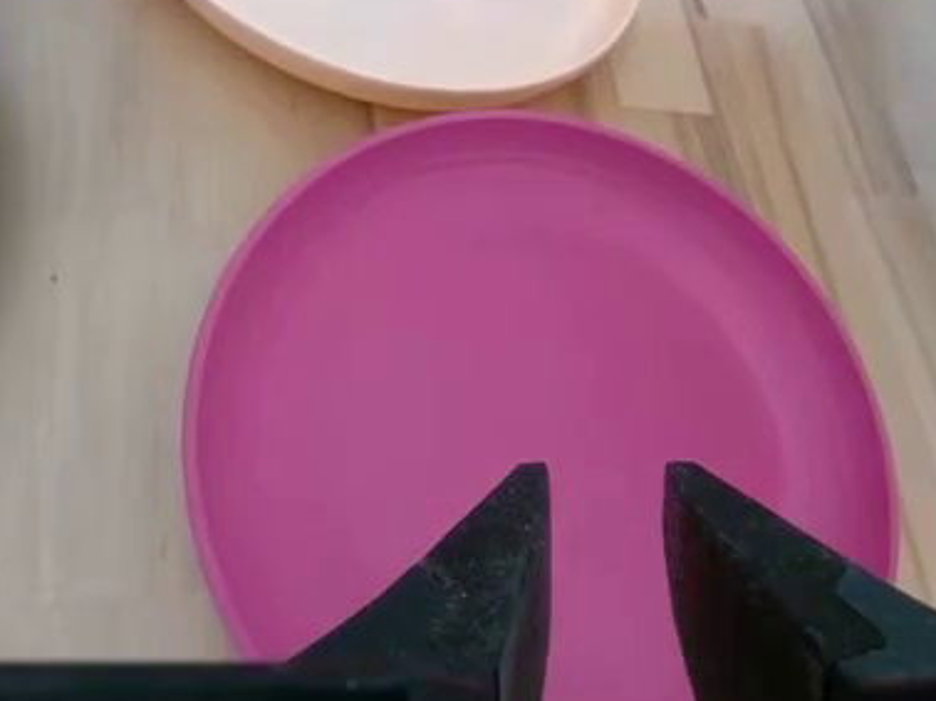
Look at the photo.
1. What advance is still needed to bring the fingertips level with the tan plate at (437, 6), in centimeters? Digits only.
21
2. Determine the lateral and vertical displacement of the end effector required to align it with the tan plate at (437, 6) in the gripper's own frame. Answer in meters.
left by 0.05, then up by 0.07
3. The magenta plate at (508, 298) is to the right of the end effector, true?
no
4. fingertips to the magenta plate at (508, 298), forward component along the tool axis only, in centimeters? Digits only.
13
